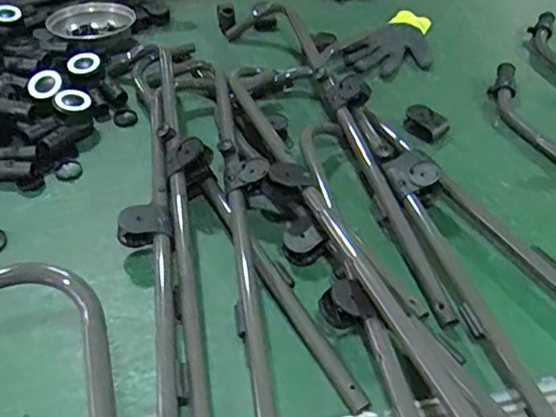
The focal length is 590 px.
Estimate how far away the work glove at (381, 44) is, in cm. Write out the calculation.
Opposite edges: (341, 52), (431, 53)
Actual size ~ 15.7 cm
Size in the image = sqrt((431 - 341)**2 + (53 - 52)**2) = 90 px
Depth = focal length * actual size / size in the image = 590 * 15.7 / 90 = 102.9 cm
